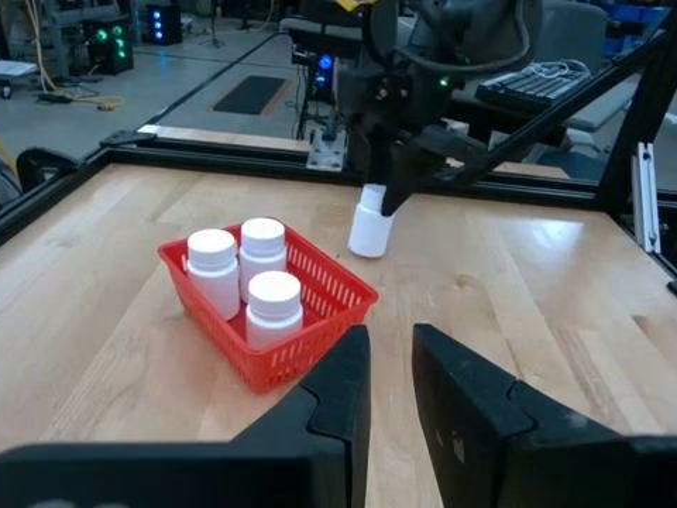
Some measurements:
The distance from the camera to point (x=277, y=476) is 4 cm.
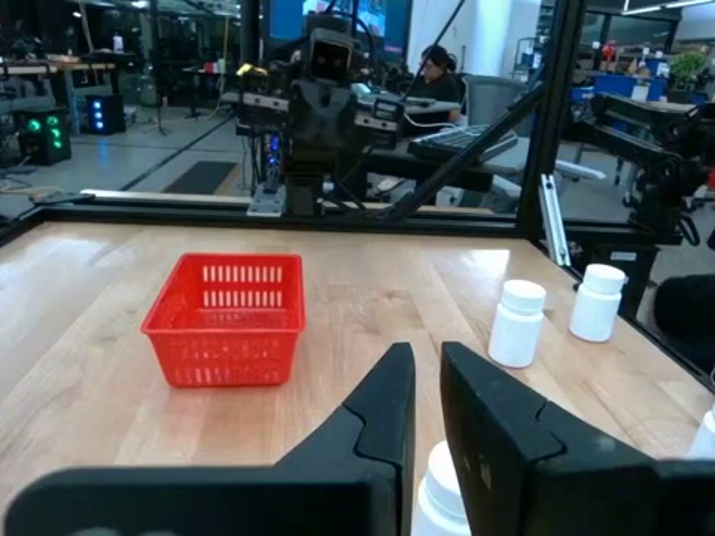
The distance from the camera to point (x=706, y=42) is 368 cm.
